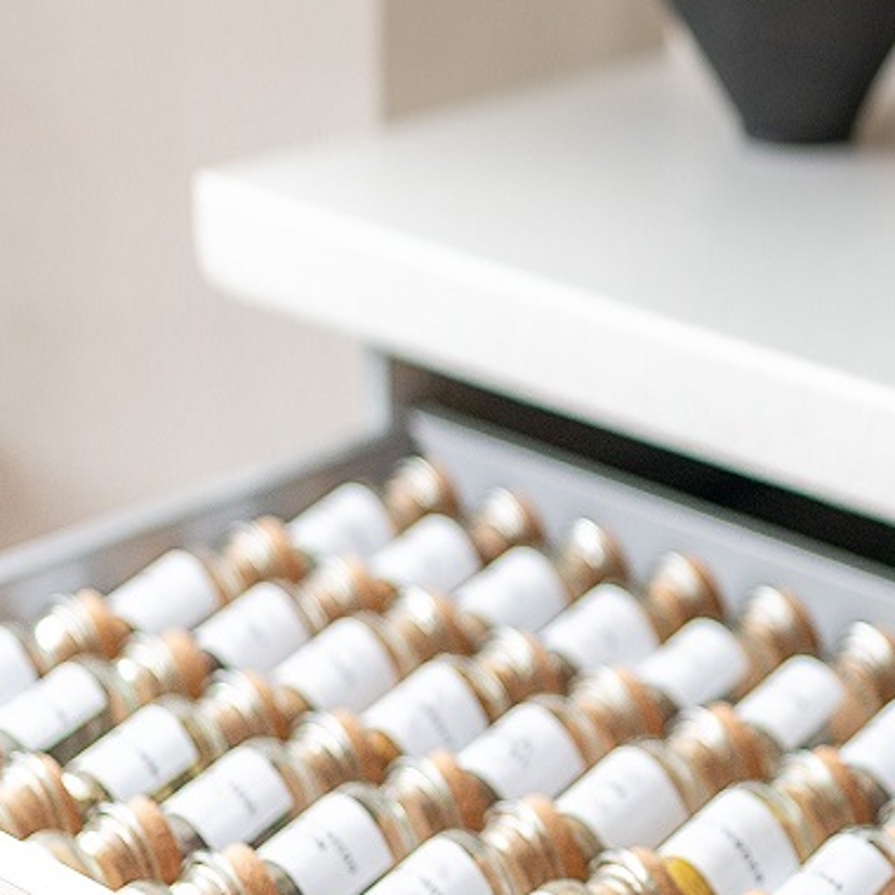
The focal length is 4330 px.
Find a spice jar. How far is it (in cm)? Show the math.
Pixel: (648, 785)
Edge pixels: (495, 837), (764, 736)
Apparent size = sqrt((764 - 495)**2 + (837 - 736)**2) = 287 px
Physical size ~ 8.7 cm
Depth = focal length * physical size / apparent size = 4330 * 8.7 / 287 = 131.3 cm
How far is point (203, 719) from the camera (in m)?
1.343
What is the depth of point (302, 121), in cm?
185.5
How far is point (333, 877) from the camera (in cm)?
126.9
